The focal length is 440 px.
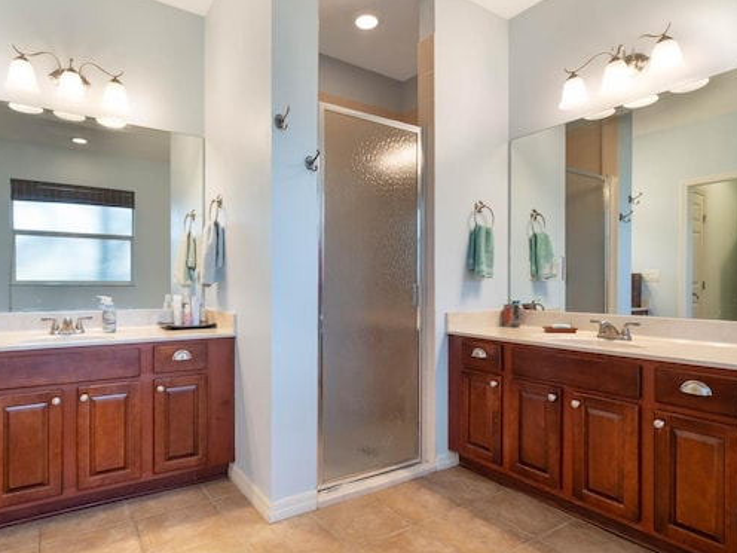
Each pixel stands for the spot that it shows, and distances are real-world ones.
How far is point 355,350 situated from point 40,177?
6.51ft

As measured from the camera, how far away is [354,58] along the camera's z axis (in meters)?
3.59

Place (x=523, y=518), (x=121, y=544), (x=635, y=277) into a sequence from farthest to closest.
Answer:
(x=635, y=277), (x=523, y=518), (x=121, y=544)

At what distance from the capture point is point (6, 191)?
2.27m

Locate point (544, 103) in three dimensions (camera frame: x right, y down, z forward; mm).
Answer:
(1088, -1077, 2875)

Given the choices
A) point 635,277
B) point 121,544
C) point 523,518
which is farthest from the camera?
point 635,277

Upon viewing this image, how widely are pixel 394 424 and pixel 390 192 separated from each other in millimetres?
1350

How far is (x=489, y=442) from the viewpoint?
8.16 feet

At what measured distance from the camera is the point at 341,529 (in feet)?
6.39

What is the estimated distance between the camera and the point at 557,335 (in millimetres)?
2542

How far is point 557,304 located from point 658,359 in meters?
1.02

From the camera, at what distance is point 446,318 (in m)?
2.72

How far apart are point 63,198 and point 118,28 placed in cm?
105

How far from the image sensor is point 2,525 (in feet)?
6.02

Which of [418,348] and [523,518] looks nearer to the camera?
[523,518]

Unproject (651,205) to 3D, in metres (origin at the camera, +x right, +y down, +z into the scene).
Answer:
(1.48, -0.37, 2.44)

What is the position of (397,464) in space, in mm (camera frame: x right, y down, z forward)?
(163, 1097, 2569)

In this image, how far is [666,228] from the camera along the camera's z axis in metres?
2.39

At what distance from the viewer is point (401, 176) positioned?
8.66 ft

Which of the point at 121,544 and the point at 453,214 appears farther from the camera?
the point at 453,214

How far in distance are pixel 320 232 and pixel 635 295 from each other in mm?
1725

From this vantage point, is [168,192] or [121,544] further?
[168,192]

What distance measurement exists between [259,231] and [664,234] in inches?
81.7
